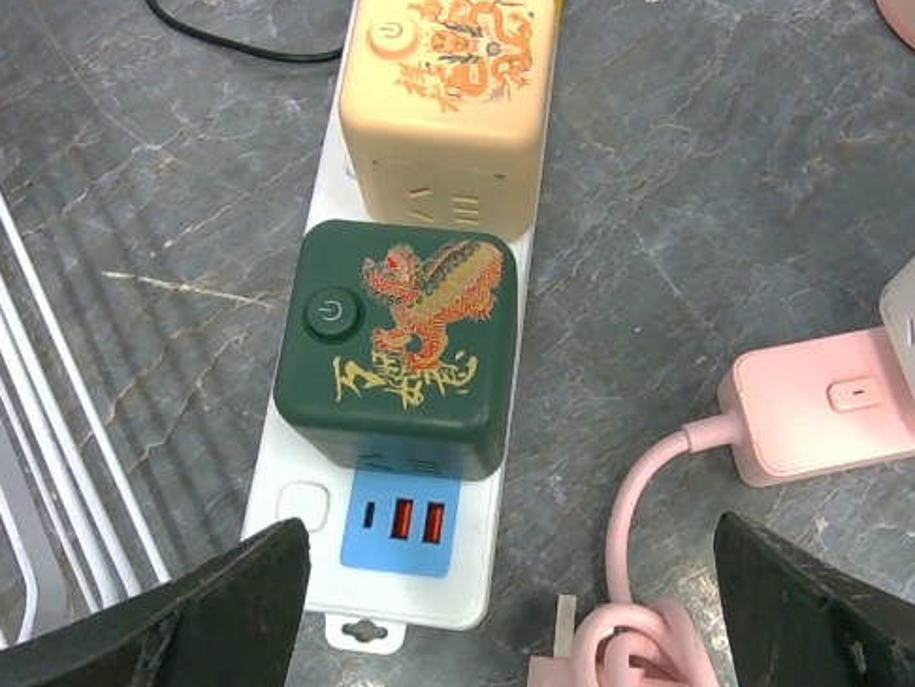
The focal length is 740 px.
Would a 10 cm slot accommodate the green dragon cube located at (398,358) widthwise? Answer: yes
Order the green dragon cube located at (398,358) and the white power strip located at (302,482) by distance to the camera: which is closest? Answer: the green dragon cube
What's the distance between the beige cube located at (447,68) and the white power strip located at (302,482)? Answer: 12.8 cm
